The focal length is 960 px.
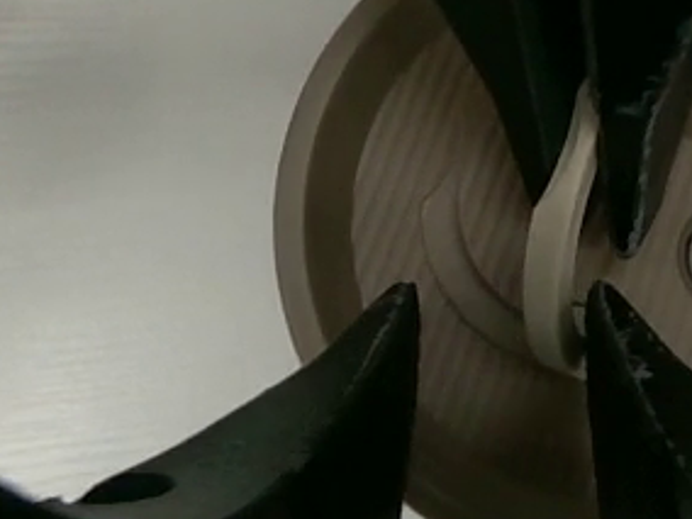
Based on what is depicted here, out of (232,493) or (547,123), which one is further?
(547,123)

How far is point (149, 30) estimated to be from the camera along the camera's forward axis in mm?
301

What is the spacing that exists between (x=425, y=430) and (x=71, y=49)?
19.1cm

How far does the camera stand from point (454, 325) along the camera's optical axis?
0.515 ft

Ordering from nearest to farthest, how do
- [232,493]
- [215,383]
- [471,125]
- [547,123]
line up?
[232,493]
[547,123]
[471,125]
[215,383]

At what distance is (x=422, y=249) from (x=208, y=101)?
16.9 centimetres

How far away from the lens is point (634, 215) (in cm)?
13.1

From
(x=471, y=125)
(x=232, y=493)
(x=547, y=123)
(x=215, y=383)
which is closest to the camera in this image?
(x=232, y=493)

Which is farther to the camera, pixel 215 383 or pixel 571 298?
pixel 215 383

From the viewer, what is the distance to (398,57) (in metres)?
0.156

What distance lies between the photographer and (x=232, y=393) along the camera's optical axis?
330mm

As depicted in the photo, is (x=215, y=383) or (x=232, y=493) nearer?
(x=232, y=493)

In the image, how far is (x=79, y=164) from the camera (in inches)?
11.94

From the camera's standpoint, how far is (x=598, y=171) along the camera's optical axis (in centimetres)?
13.0

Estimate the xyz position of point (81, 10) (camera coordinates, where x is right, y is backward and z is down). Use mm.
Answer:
(-77, -294, -74)

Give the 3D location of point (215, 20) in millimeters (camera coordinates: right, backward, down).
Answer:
(-40, -305, -75)

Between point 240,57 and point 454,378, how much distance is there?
18.1 cm

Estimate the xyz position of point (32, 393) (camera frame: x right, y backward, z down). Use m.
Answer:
(-0.092, -0.313, 0.039)

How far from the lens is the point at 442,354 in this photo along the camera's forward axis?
15.7cm

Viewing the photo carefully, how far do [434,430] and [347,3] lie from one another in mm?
196

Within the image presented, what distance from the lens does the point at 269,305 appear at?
32.8 cm

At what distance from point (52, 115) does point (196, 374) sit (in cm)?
9.2
